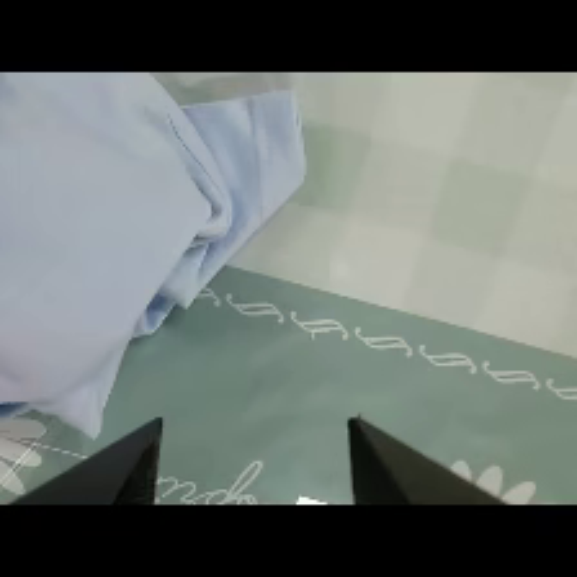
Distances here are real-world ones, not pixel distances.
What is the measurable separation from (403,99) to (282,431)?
0.605 ft

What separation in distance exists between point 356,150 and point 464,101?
0.053 metres

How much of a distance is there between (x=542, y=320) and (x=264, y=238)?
0.489 ft

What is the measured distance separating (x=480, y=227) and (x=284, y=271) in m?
0.100

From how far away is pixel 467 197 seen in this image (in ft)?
0.951

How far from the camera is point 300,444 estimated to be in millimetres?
336

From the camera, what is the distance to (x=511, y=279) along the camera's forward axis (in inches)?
11.81

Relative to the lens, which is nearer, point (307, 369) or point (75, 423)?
point (75, 423)

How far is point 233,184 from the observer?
297mm

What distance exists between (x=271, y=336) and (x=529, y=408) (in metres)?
0.144

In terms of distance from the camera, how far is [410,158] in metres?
0.287

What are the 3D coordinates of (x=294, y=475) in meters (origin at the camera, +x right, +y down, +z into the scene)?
(0.026, 0.089, 0.342)

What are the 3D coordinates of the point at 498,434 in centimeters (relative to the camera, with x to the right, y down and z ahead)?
(13.6, 6.2, 32.4)

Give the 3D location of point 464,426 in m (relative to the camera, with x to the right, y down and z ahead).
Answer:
(0.118, 0.057, 0.324)

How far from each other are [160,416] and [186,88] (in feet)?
0.577

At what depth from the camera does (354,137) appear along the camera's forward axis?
28.6cm

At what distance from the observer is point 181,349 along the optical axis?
32.6 centimetres

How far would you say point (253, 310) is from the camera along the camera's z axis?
12.45 inches

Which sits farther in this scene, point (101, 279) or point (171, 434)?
point (171, 434)

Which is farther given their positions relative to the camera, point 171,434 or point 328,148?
point 171,434

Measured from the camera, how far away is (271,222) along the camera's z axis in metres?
0.302
